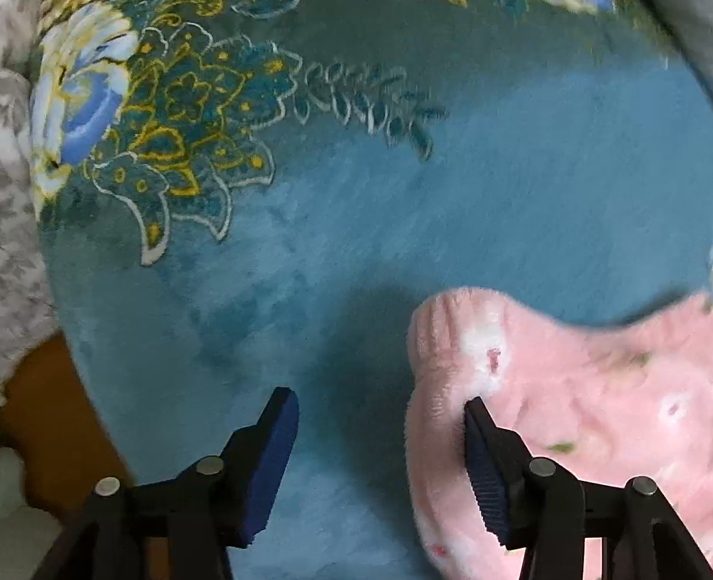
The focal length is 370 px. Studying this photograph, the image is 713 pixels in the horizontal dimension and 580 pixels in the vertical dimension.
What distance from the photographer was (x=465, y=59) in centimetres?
21.0

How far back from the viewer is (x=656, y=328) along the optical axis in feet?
0.58

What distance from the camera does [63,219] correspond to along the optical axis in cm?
17.7

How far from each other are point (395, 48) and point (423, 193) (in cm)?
11.2

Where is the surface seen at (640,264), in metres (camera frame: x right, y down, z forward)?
(0.202, -0.019, 0.200)

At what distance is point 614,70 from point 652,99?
0.170ft

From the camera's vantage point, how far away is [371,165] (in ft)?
0.64

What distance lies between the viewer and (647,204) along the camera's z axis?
0.21 metres

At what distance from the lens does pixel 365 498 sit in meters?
0.17

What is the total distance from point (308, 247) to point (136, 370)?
0.12 m

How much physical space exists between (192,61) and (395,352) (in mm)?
231

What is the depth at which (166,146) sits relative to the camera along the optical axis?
0.613ft

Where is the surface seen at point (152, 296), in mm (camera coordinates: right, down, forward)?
(-112, 4, 176)

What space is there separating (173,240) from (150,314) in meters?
0.04

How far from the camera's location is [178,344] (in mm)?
175

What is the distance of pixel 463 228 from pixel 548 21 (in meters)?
0.24

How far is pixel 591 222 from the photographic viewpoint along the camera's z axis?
0.658 ft

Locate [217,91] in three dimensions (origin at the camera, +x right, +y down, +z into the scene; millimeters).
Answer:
(-89, -125, 194)
